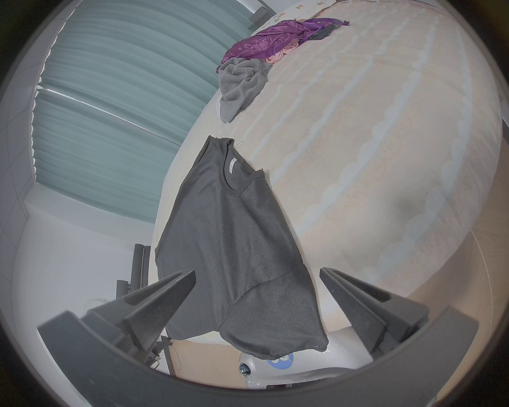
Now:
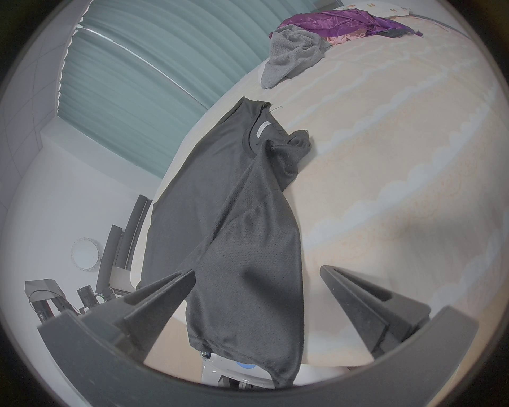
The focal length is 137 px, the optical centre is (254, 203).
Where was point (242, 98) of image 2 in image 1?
[209, 137]
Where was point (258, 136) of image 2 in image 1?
[230, 172]
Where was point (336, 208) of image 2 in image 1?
[295, 216]
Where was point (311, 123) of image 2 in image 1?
[267, 153]
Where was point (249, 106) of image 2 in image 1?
[216, 144]
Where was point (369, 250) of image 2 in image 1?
[323, 238]
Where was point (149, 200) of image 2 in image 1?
[147, 247]
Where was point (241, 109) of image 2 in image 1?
[211, 148]
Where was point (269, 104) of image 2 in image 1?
[232, 140]
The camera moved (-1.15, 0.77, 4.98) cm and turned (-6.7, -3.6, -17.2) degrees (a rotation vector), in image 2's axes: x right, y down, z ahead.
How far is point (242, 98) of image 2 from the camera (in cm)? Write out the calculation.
Match in image 1: (209, 137)
Lens distortion: too large to triangulate
Depth ≈ 33.0 cm
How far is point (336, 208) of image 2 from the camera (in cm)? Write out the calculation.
Match in image 1: (295, 216)
Lens distortion: too large to triangulate
Depth ≈ 9.5 cm
